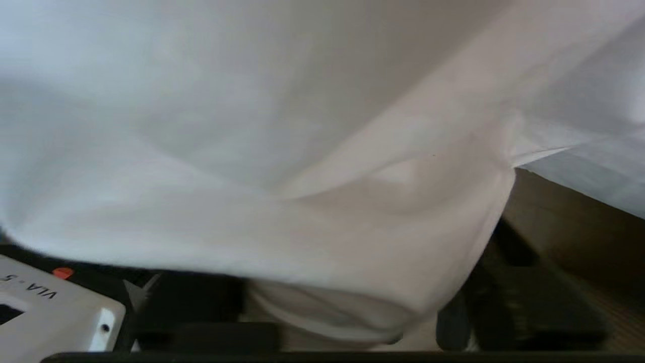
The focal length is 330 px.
Q: What distance separates point (x=537, y=233) from the camera in centimeters? Tell me briefly.
A: About 81.5 centimeters from the camera.
Q: What's the 3D distance point (x=537, y=233) to point (x=587, y=252) in centimeters? Tell me briefly.
A: 12.8 centimeters or so.
Q: Which is at less depth: point (x=23, y=310) or point (x=587, y=252)? Answer in a sentence.
A: The closer one is point (x=23, y=310).
Q: Does point (x=89, y=295) lie farther from the camera than point (x=23, y=346)? (yes/no)
A: yes
Q: how far between point (x=612, y=237) and point (x=23, y=310)
Measure in centimeters. Answer in a sentence.
A: It comes to 109.8 centimeters.
Q: what is distance of point (x=612, y=237) to the camera
Measure in centimeters. Tell me briefly.
A: Estimated at 77.8 centimeters.
